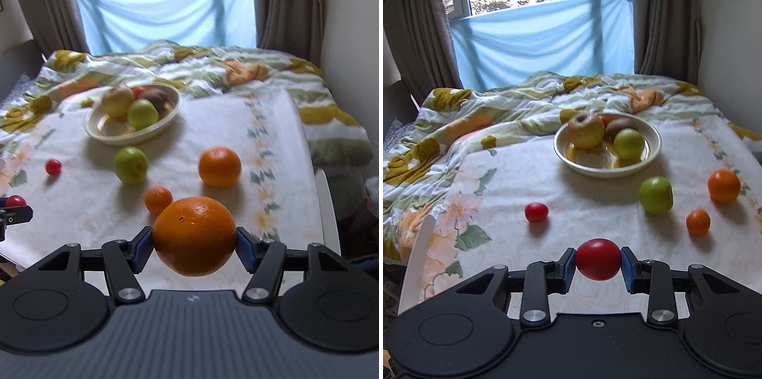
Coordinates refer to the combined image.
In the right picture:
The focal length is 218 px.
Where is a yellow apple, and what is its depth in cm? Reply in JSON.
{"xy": [585, 133], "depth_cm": 36.2}
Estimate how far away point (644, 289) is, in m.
0.10
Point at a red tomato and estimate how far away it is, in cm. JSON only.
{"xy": [598, 259], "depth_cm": 13.4}
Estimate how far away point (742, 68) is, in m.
0.75
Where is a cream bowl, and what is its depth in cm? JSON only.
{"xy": [649, 158], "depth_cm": 34.0}
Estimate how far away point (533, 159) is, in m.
0.41
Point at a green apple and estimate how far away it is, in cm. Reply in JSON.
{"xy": [628, 144], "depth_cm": 35.0}
